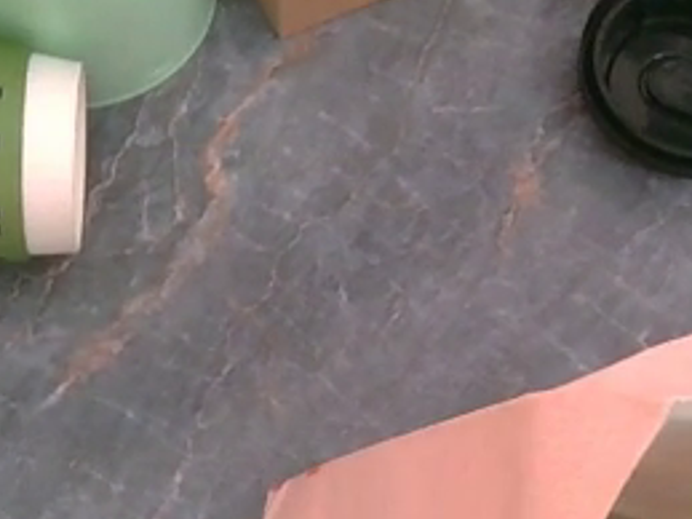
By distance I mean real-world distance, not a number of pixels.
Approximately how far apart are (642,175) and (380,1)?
0.122 metres

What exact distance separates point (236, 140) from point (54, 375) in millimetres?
105

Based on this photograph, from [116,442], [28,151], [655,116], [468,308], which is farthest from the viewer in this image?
[655,116]

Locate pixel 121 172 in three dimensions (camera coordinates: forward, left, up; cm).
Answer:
(38.7, 7.8, 3.0)

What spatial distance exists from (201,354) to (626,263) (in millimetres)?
158

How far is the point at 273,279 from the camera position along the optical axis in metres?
0.377

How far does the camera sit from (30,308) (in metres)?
0.368

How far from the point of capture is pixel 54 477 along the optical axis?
34.9 cm

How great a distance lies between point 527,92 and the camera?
0.410m

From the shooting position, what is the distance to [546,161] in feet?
1.310

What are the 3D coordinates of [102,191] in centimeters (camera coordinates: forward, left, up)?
(38.4, 8.4, 2.3)

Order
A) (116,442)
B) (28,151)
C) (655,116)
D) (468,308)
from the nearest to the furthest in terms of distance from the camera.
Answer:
(28,151), (116,442), (468,308), (655,116)

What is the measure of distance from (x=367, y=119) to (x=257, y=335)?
9.3cm

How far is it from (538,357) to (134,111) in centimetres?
17.0

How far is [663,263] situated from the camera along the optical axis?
0.388 metres

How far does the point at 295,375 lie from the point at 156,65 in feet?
0.397

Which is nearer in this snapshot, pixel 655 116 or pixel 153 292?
pixel 153 292

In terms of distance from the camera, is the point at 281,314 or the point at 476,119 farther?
the point at 476,119

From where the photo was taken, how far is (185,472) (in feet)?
1.153

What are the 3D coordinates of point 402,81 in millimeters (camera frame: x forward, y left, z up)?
(407, -22, 67)

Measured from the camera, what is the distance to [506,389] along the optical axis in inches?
14.44

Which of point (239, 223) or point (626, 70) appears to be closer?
point (239, 223)

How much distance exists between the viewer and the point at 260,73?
40.5 cm
